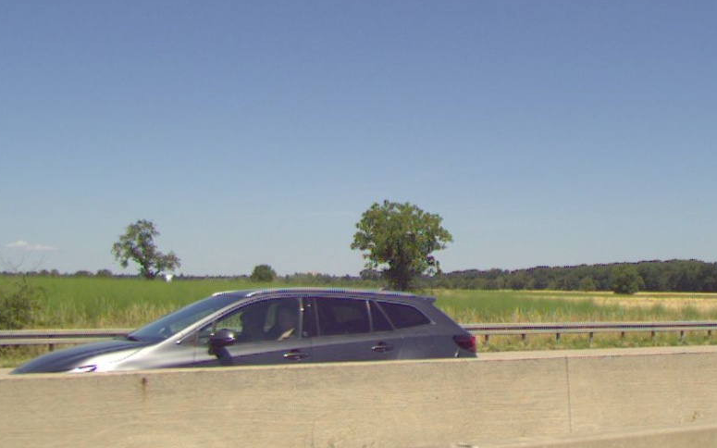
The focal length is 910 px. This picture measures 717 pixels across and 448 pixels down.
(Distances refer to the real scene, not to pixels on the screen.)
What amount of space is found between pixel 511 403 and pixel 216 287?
3138 cm

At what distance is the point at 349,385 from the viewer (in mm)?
5519

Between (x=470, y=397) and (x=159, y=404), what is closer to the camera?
(x=159, y=404)

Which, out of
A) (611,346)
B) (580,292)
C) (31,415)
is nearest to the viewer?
(31,415)

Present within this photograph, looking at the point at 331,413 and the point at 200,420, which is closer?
the point at 200,420

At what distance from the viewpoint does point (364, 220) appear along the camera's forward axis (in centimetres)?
6890

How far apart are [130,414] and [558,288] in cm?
5098

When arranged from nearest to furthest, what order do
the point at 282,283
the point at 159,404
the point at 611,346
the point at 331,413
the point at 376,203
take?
the point at 159,404
the point at 331,413
the point at 611,346
the point at 282,283
the point at 376,203

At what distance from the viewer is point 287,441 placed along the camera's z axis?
209 inches

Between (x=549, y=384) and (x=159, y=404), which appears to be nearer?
(x=159, y=404)

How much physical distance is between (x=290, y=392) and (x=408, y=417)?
82 centimetres

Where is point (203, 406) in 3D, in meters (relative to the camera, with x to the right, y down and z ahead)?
(-0.86, 0.98, 5.12)

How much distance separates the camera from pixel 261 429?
5258 mm

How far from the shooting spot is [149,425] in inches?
197

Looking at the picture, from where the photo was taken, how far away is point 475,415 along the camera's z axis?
5940mm

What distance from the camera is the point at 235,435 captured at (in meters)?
5.18

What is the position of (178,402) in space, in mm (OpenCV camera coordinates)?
(-994, 953, 5094)

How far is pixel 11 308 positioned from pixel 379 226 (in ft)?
145

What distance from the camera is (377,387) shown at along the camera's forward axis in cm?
564

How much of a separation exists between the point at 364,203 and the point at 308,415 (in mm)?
67438

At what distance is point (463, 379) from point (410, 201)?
66.6 m

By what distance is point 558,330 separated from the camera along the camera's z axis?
9.76m

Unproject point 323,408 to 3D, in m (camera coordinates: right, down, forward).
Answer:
(-0.20, 1.07, 5.46)
